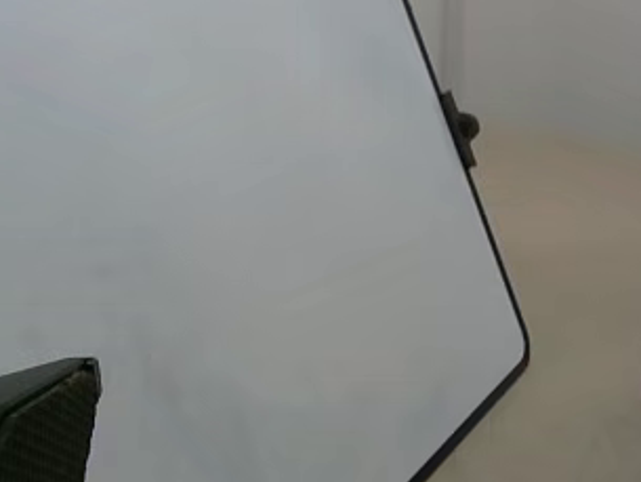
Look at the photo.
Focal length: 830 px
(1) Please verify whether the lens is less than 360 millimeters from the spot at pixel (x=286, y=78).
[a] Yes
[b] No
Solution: a
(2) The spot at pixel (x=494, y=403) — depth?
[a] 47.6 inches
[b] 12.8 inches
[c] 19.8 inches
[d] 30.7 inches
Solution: b
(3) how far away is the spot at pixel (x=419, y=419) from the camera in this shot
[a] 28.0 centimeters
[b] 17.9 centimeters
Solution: a
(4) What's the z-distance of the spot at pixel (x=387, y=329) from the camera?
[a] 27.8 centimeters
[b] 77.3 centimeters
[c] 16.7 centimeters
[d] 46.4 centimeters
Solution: a
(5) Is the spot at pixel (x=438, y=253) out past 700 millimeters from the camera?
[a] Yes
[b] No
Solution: b
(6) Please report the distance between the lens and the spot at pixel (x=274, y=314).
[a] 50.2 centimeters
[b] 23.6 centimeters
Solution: b
